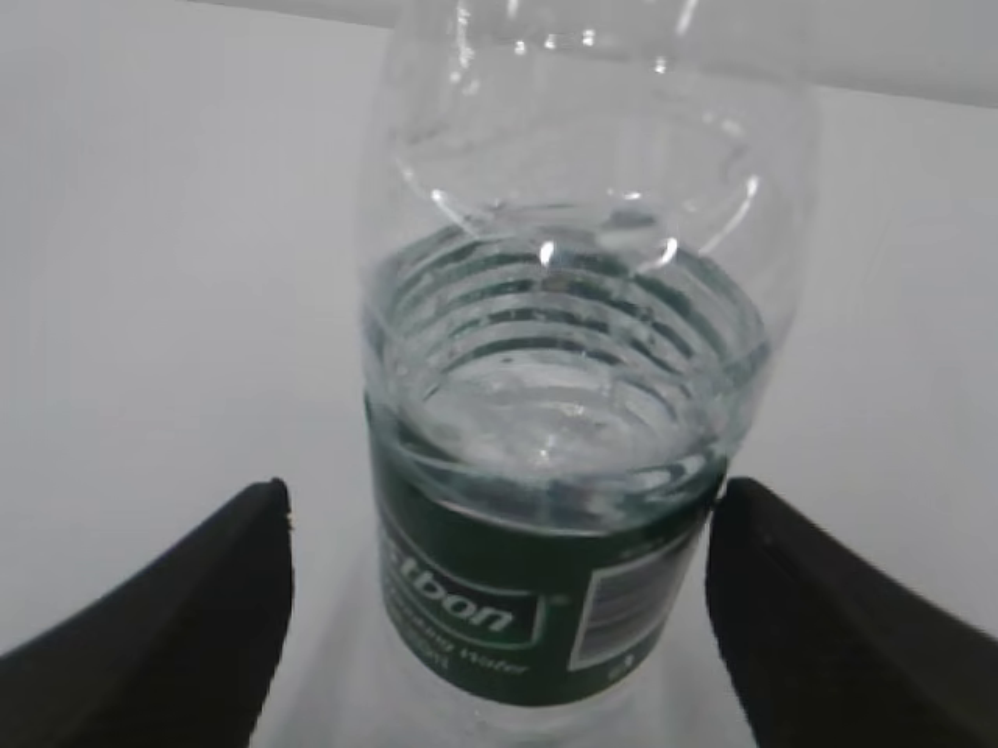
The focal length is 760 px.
To bring the tool in line with the bottle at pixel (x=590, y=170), nudge it right.
The bottle lies at roughly 33.3 centimeters from the camera.
